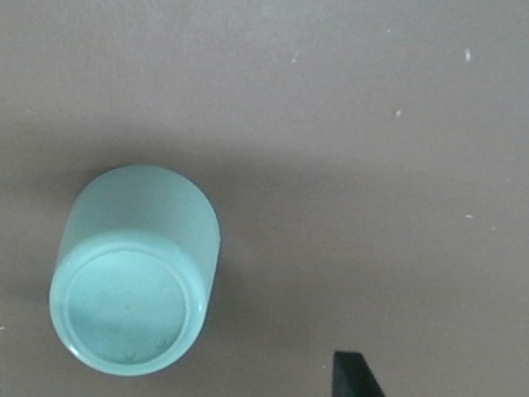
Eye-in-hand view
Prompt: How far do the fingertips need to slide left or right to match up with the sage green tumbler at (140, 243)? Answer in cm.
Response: To be in line with the sage green tumbler at (140, 243), the fingertips should slide 1.2cm to the left.

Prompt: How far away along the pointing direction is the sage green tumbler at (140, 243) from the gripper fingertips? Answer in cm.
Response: Along the tool axis, the sage green tumbler at (140, 243) sits beyond the tool tip by 3.6cm.

